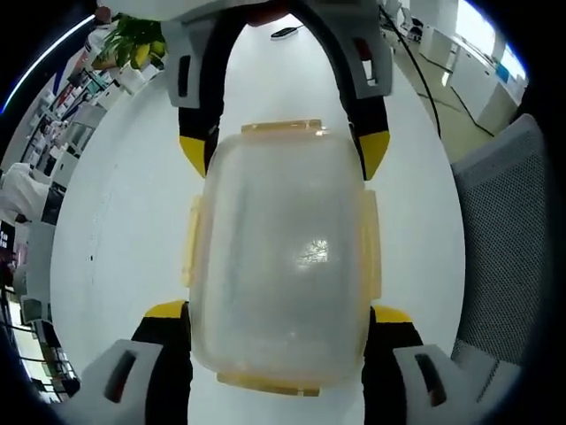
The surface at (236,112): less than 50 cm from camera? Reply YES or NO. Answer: YES
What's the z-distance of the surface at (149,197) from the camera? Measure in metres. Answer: 0.227 m, roughly.
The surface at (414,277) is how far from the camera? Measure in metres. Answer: It's 0.142 m away.
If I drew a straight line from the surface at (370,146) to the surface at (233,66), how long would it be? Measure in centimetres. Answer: About 40.7 cm apart.
